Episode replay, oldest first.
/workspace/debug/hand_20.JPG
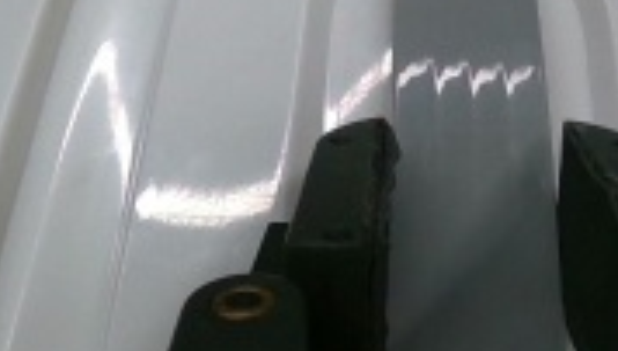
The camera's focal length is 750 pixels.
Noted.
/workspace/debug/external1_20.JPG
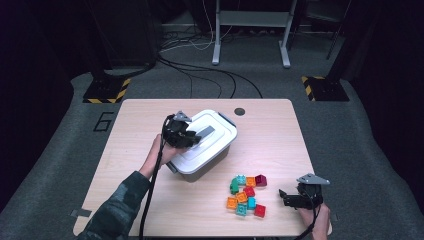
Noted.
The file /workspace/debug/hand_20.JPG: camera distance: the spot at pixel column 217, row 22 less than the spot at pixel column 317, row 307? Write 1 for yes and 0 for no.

0

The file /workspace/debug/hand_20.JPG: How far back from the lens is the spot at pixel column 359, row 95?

169 mm

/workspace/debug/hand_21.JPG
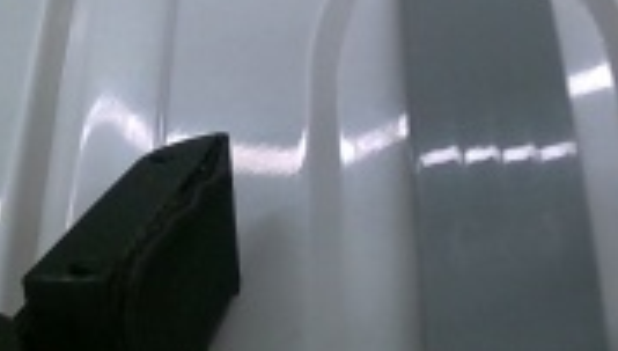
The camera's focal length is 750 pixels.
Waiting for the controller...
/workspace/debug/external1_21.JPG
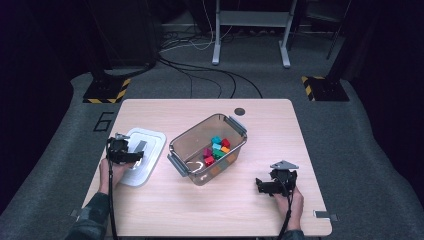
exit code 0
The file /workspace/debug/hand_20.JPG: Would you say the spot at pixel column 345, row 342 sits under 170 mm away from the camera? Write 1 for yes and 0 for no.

1

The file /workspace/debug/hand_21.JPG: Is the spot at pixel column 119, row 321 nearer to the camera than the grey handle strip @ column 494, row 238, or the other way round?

the spot at pixel column 119, row 321

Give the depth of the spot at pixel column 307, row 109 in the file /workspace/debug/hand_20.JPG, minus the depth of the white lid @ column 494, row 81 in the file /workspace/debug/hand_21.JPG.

49 mm

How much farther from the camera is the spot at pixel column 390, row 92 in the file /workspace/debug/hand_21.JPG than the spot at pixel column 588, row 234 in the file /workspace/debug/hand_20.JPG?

36 mm

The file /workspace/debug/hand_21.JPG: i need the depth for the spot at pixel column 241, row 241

120 mm

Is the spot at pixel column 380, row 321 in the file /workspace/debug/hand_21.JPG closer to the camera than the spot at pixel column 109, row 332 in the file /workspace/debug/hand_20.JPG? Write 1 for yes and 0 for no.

1

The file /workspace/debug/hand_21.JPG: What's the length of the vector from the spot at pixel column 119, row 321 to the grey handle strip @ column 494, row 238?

64 mm

